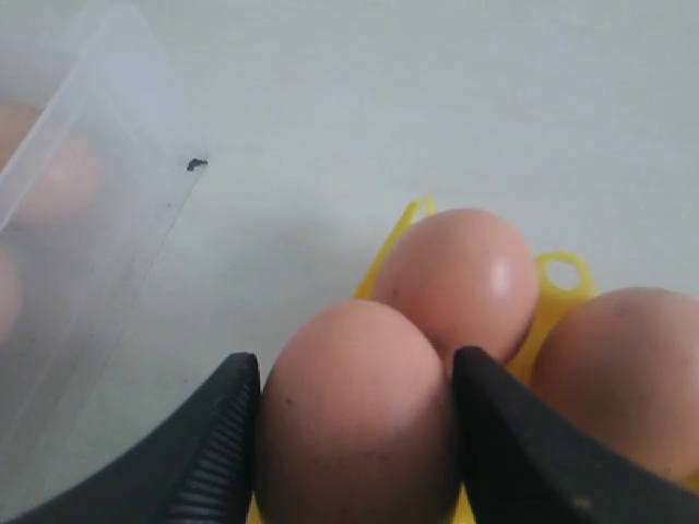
The image puts the brown egg near (356, 420) at a depth of 91 mm.
From the viewpoint of this photo, the spot at pixel (493, 382) is 98 mm away.
For the spot at pixel (477, 117) versus the spot at pixel (687, 382), closer to the camera is the spot at pixel (687, 382).
By my estimate, the spot at pixel (613, 24) is 261 mm from the camera.
Measured in 3D, the distance from the spot at pixel (687, 382) to the brown egg near (356, 420) is 71 mm.
The image puts the spot at pixel (694, 469) at a depth of 116 mm.
Seen from the camera, the spot at pixel (355, 505) lies at a depth of 87 mm.
